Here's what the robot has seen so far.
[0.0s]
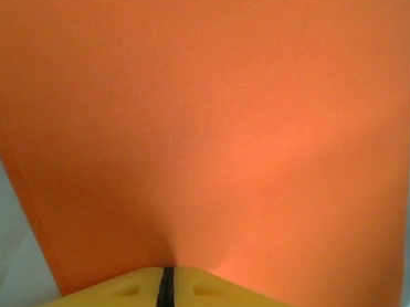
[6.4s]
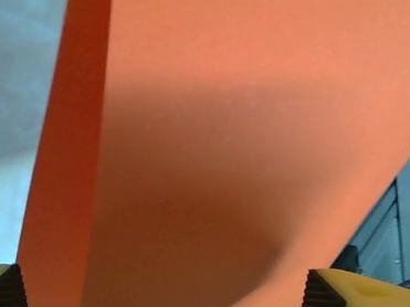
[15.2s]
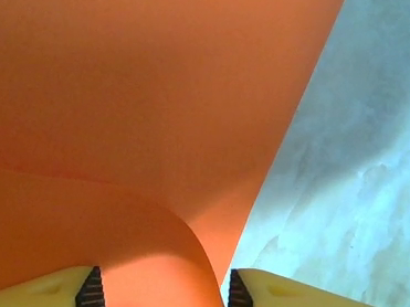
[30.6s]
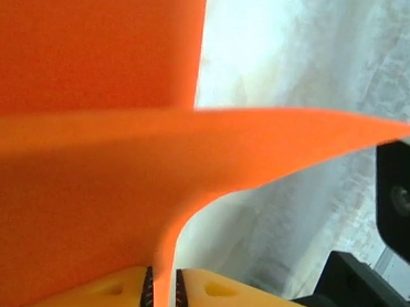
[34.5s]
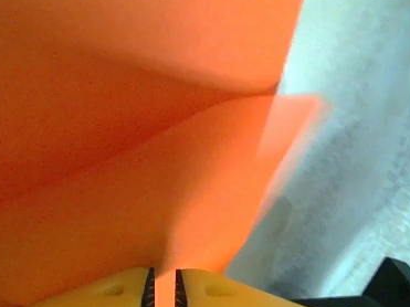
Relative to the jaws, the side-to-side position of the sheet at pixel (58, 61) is 1.5cm left.
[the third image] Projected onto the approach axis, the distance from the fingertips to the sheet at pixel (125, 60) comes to 1.5cm.
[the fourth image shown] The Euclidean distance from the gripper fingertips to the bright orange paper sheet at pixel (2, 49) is 6.2cm.
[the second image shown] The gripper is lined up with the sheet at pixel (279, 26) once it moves 1.9cm right and 5.5cm up.
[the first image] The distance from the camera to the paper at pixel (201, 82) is 8.3cm.
